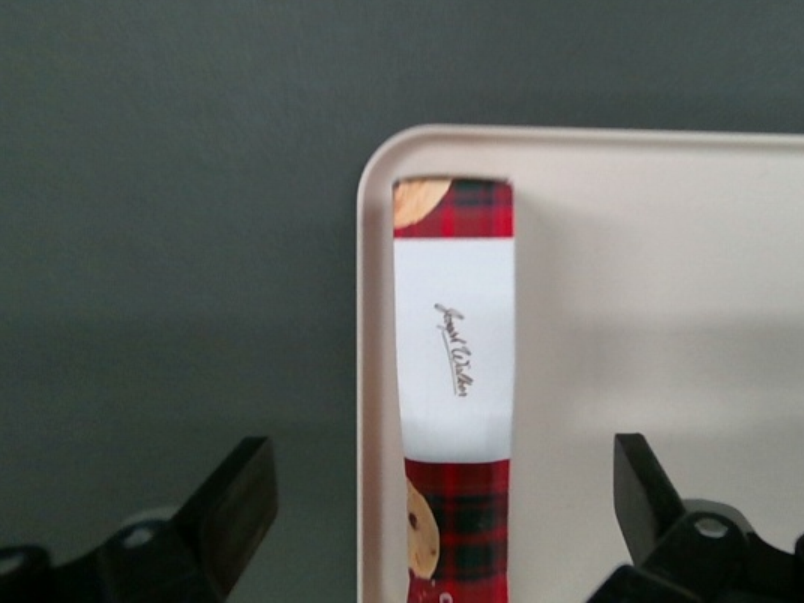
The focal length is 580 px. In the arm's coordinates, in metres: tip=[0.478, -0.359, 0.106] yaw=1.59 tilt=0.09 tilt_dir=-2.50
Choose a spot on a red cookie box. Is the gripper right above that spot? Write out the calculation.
Red cookie box: at (456, 393)
Going straight down, the gripper lands at: (446, 413)
Gap right in the picture: about 0.003 m
Gap up in the picture: about 0.006 m
Picture right, in the arm's axes = (cos(yaw), sin(yaw)) = (cos(1.59), sin(1.59)) = (-0.019, 1.000)
Picture up, in the arm's axes = (-sin(yaw), cos(yaw)) = (-1.000, -0.019)
Move = gap right * picture right + gap up * picture up = 0.003 * (-0.019, 1.000) + 0.006 * (-1.000, -0.019) = (-0.006, 0.003) m
New position = tip + move = (0.478, -0.359) + (-0.006, 0.003) = (0.472, -0.356) m
Distance to move = sqrt((-0.006)^2 + 0.003^2) = 0.007 m
Lined up (within 0.02 m)? 0.007 < 0.02, so yes
